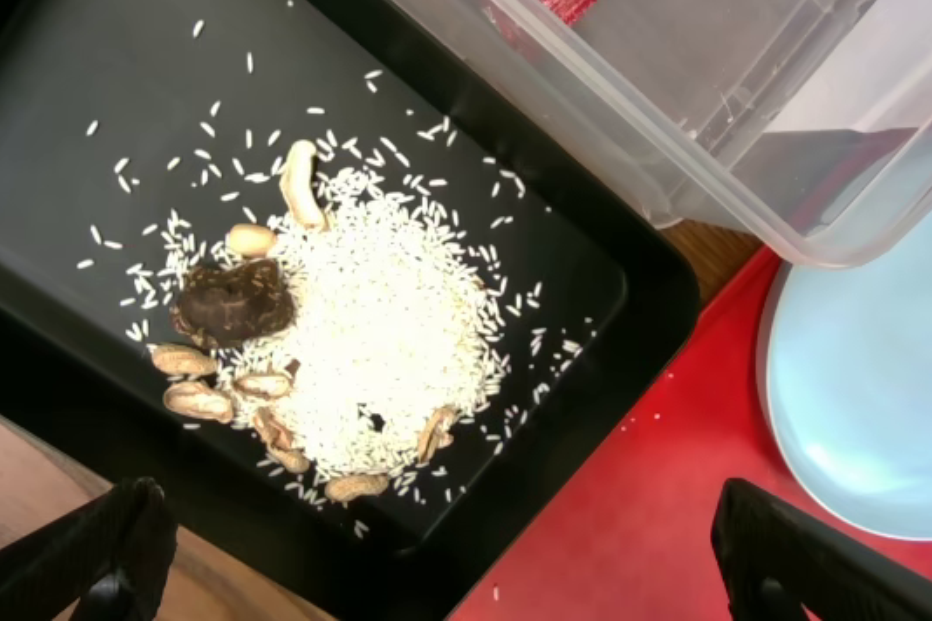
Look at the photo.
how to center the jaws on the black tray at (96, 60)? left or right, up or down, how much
Left 12.5 centimetres; up 6.4 centimetres.
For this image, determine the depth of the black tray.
About 20.3 centimetres.
